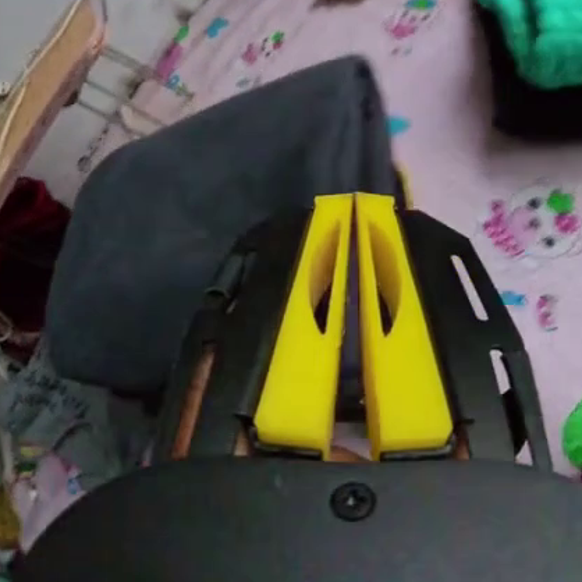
Input: Quick check: how far is pixel (298, 2) from pixel (387, 11) (centimeters)? Digits only.
Output: 33.3
Input: Quick check: how far is pixel (300, 20) from pixel (319, 32) (centimeters)? Digits only.
Output: 11.3
Input: Quick check: how far is pixel (276, 45) from pixel (450, 25) (centimeters)? Digits only.
Output: 50.1
Input: Tell me how far into the scene pixel (387, 11) sits, measured from the camera. Measure in centimeters. Digits only.
Output: 76.3
